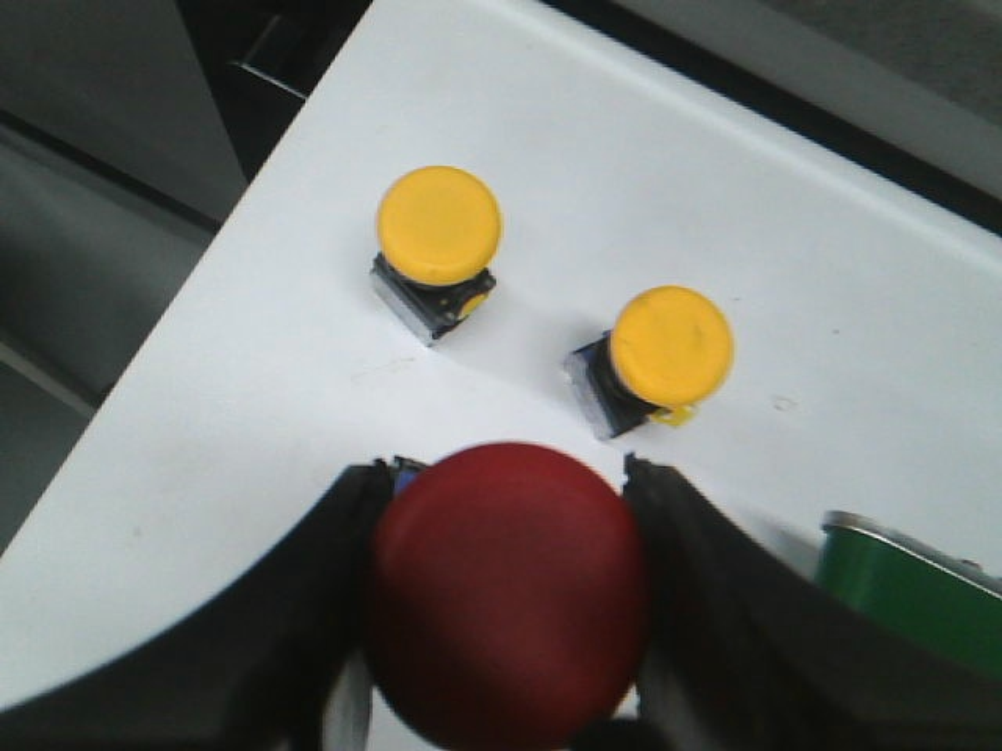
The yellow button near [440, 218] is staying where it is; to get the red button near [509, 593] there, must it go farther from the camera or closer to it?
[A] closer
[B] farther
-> [B] farther
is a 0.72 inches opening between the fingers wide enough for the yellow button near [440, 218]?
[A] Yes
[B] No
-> [B] No
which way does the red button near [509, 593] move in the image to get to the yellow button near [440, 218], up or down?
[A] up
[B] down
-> [A] up
